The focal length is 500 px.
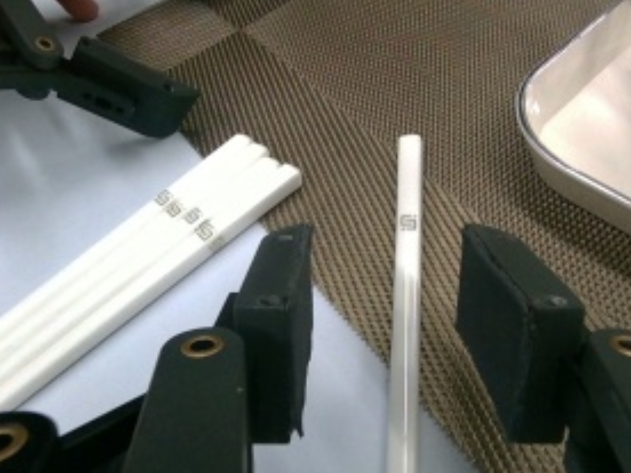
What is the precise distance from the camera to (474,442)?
110 mm

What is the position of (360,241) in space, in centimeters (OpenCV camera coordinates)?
(1.3, 0.1, 14.5)

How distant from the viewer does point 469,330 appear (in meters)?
0.090

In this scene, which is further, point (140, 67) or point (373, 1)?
point (373, 1)

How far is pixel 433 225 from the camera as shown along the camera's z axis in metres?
0.143

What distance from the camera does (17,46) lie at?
14.7 cm

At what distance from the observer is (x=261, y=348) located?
0.072 metres

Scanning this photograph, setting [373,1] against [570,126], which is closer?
[570,126]

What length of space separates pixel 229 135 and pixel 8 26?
70mm

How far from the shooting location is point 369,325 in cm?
13.0

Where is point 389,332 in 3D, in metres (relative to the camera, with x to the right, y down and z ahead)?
(0.019, 0.025, 0.128)

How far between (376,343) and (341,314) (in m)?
0.012

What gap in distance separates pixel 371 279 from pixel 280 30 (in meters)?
0.128

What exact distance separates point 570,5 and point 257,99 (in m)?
0.130

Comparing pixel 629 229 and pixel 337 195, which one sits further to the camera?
pixel 337 195

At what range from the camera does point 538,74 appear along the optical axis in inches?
5.66

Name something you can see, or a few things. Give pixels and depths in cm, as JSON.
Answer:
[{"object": "brown placemat", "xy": [412, 65], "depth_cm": 18.5}, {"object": "single white chopstick", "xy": [408, 305], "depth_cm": 12.8}]

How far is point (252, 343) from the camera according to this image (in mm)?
72
